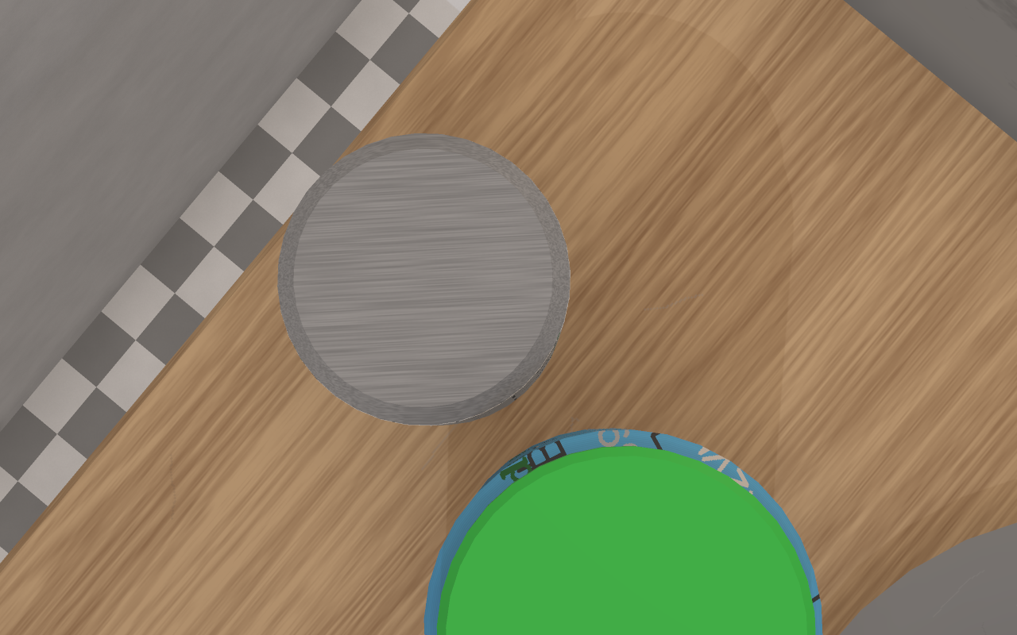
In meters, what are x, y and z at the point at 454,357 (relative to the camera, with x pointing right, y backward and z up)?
(-0.012, -0.559, -0.009)

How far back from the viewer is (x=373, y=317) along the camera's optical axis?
0.559 metres

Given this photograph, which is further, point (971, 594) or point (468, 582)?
point (971, 594)

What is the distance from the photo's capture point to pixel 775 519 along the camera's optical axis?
0.529 meters

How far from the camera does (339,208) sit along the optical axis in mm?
561

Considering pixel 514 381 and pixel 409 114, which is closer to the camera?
pixel 514 381

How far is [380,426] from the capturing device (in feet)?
2.232

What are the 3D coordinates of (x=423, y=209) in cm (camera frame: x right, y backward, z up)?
(-1.9, -56.0, 2.4)

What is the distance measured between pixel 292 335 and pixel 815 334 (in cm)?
17.7

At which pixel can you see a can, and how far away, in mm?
(424, 280), 560 mm

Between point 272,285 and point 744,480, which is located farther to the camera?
point 272,285

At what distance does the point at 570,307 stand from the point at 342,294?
0.437 feet

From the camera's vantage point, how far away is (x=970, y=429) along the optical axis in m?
0.679

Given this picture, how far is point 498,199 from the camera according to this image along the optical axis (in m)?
0.560

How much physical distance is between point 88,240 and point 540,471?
791mm

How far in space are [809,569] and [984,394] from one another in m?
0.152

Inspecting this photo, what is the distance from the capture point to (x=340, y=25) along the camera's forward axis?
146.6cm

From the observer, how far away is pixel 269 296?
0.682m
